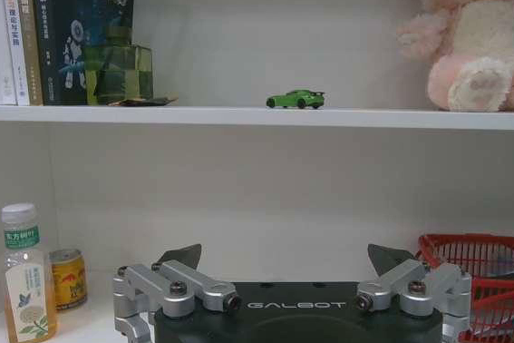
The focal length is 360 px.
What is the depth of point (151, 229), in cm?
71.5
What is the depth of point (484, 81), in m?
0.401
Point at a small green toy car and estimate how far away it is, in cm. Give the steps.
Position in the image: (295, 100)
Edge pixels: (267, 98), (324, 100)
Apparent span = sqrt((324 - 267)^2 + (100 - 98)^2) = 57 px
Real span: about 7.7 cm
Depth = focal length * real span / apparent span = 360 * 7.7 / 57 = 48.6 cm
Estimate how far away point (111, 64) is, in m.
0.533
